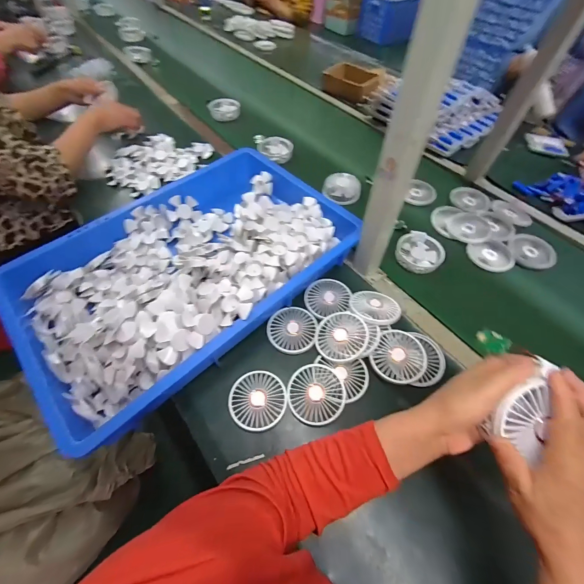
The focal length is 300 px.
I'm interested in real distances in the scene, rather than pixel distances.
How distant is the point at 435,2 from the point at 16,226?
37.75 inches

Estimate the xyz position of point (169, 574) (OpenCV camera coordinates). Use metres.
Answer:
(-0.062, 0.142, 0.151)

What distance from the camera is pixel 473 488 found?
0.392m

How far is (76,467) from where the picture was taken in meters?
0.783

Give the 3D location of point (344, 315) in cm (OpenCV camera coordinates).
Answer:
(9.0, 4.0, 51.2)

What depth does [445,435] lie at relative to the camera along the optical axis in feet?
0.974

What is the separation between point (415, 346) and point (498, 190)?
543mm

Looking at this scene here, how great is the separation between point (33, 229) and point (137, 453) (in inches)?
25.81

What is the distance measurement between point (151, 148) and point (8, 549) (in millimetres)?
1028

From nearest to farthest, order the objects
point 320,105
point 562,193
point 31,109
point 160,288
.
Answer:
point 160,288
point 562,193
point 31,109
point 320,105

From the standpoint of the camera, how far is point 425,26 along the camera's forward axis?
0.955 ft

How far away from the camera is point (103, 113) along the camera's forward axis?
0.747 m

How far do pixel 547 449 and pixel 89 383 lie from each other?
55.4 centimetres

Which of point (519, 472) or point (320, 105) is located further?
point (320, 105)

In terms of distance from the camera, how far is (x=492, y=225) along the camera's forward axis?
0.665 metres

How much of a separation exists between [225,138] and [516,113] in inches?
30.38

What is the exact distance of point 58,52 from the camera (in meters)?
1.150

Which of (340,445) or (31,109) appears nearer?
(340,445)

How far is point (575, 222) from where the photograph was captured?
66.0 cm

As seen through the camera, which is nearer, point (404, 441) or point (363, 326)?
point (404, 441)

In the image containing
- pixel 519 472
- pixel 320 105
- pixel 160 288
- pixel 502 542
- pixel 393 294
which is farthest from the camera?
pixel 320 105

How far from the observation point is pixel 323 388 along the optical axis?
0.462m

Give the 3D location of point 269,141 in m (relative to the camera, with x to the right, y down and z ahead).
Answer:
(-0.064, -0.418, 0.818)
